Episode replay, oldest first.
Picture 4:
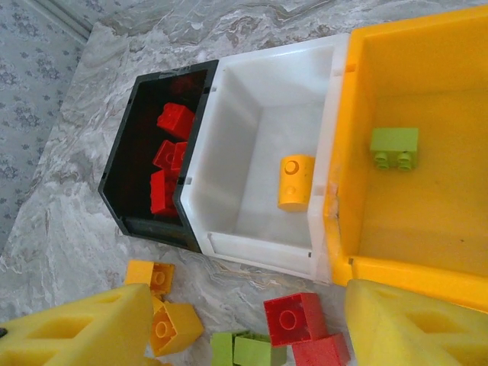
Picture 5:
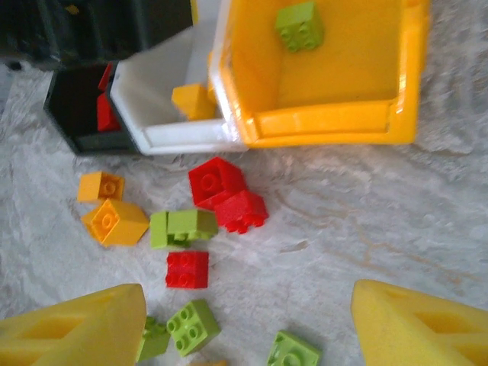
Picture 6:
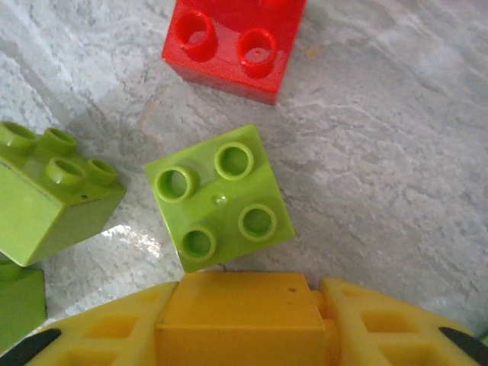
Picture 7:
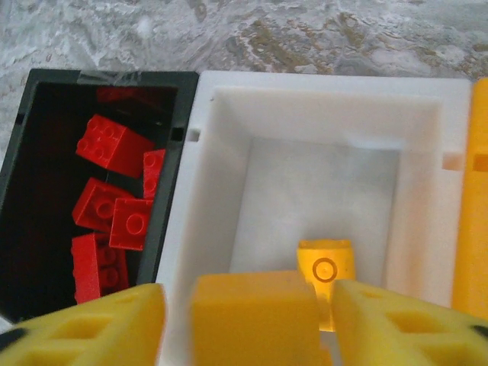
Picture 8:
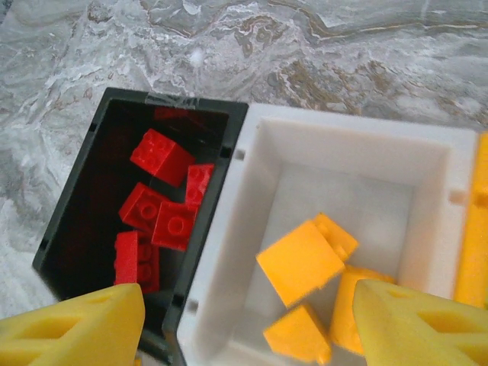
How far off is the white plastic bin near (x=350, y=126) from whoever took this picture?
about 162 mm
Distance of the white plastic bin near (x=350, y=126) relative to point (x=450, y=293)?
about 91 mm
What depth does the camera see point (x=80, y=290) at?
about 233 mm
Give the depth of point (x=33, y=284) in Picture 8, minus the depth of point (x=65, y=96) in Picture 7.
105 mm
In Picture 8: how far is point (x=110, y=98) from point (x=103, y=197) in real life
about 76 mm
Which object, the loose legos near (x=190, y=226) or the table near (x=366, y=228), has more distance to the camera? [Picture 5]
the loose legos
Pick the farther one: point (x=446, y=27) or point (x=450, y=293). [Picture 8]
point (x=446, y=27)
